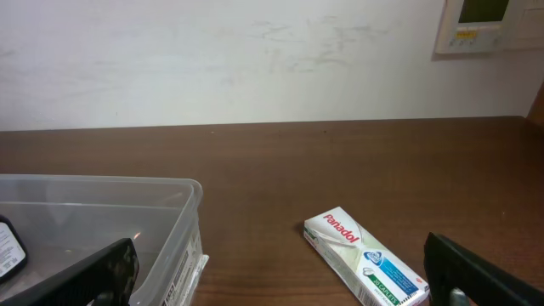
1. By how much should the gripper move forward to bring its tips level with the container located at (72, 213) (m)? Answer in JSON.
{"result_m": 0.163}
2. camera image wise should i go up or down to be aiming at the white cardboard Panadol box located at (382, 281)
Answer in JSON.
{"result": "down"}
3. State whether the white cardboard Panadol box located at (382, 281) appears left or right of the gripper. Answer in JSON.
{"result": "right"}
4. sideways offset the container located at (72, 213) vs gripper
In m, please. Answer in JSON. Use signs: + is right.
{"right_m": -0.210}
